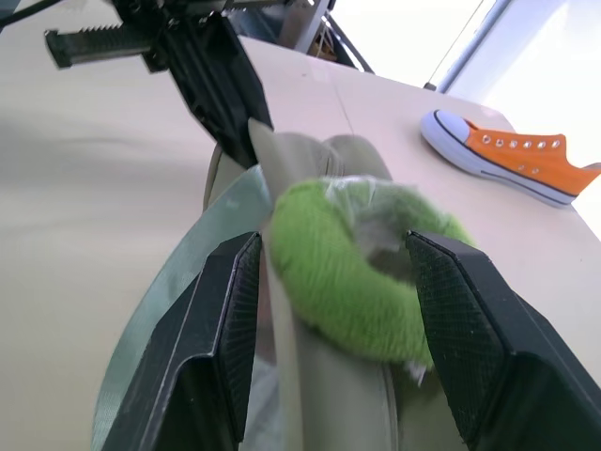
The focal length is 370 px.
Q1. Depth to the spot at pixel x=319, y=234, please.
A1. 10.3 centimetres

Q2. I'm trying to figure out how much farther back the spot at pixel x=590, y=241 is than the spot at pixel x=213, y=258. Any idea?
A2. 48.0 centimetres

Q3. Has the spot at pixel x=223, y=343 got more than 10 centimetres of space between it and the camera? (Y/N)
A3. N

